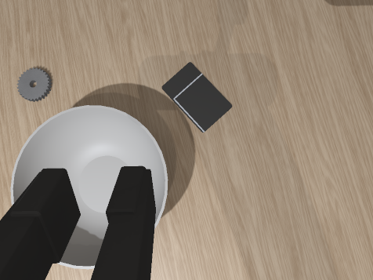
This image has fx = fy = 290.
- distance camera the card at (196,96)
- The depth is 39.2 cm.
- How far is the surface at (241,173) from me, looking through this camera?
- 37.3 cm or so.
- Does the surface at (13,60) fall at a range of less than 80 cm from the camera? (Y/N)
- Y
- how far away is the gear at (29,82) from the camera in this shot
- It's about 41.2 cm away.
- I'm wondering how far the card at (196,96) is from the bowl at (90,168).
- Approximately 17.1 cm.
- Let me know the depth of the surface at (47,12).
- Depth: 43.3 cm.
